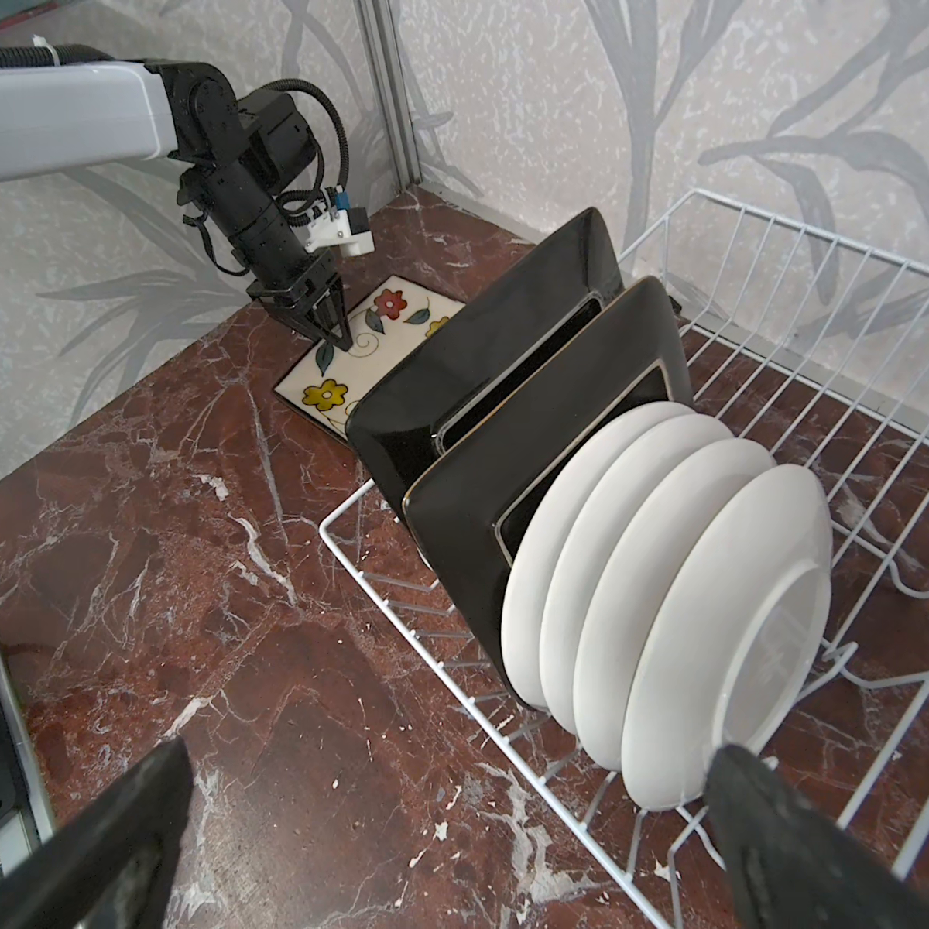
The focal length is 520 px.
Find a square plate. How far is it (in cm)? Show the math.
Location: (473, 501)
Opposite edges: (452, 600), (655, 279)
Span in pixels = √((655 − 452)² + (600 − 279)²) = 380 px
Actual span ≈ 20.3 cm
Depth = focal length × actual span ÷ span in pixels = 520 × 20.3 ÷ 380 = 27.8 cm
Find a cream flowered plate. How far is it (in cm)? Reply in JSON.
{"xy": [401, 314], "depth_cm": 62.1}
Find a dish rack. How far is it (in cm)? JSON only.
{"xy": [896, 375], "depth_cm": 46.9}
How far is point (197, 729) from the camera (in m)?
0.423
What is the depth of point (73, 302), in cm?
62.7
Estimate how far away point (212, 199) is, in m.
0.475
